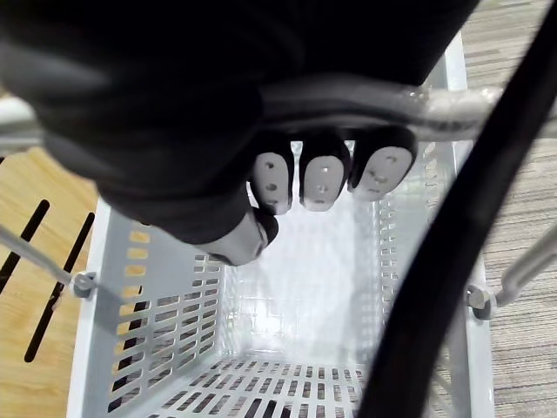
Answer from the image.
**Question:** Which one is farther, camera-wise: point (521, 286) or point (206, 156)?
**Answer:** point (521, 286)

**Question:** Which one is farther, camera-wise: point (300, 373) or point (362, 244)?
**Answer:** point (362, 244)

**Question:** Which one is farther, camera-wise: point (176, 291) or point (213, 333)?
**Answer:** point (213, 333)

**Question:** Looking at this photo, what's the depth of point (327, 188)?
**Answer:** 98 mm

**Question:** What is the true 3D distance from point (362, 244) to point (521, 286)?
**Answer:** 216 mm

